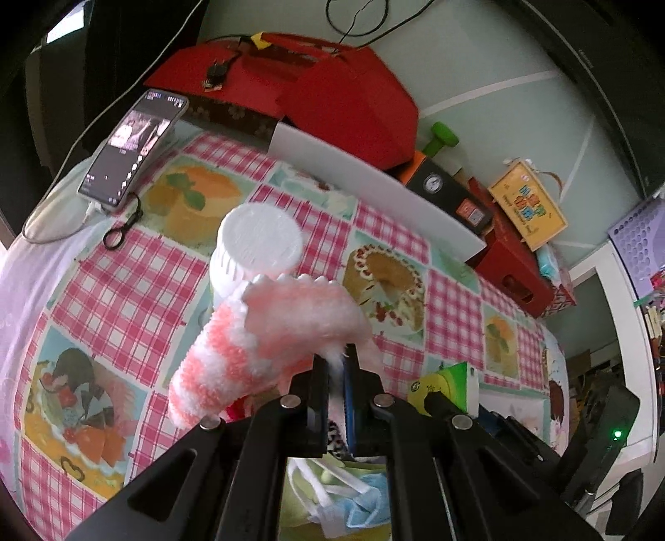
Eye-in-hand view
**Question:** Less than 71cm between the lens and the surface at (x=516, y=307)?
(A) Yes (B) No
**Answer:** A

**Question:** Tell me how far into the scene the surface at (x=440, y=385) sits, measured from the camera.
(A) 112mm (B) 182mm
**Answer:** B

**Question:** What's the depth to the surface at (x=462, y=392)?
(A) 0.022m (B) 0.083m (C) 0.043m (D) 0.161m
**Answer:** D

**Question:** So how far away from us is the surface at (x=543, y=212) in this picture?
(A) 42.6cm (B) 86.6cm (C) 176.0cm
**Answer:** A

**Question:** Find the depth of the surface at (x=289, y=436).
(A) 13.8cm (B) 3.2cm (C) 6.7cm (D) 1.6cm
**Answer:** C

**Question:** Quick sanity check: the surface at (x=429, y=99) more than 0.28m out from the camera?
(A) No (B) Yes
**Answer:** B

